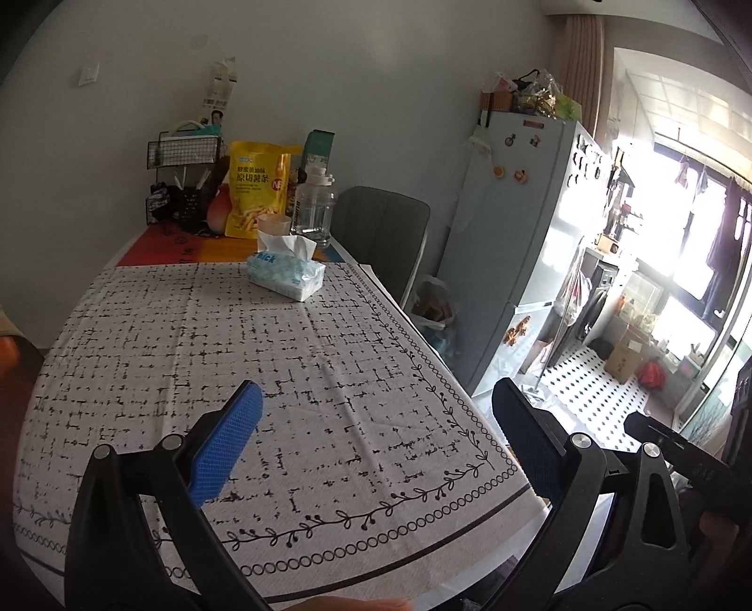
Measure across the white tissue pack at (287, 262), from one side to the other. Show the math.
True size ≈ 11.8 cm
Edge pixels: (276, 292), (299, 235)
Size in the image = √((299 − 276)² + (292 − 235)²) = 61 px
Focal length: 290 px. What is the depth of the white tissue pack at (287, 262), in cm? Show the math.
Depth = focal length × true size / size in the image = 290 × 11.8 / 61 = 56.1 cm
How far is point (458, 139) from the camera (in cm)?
121.3
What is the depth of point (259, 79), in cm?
75.9
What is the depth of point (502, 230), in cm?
117.7
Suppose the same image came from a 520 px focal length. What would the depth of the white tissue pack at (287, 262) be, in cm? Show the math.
Depth = focal length × true size / size in the image = 520 × 11.8 / 61 = 100.6 cm
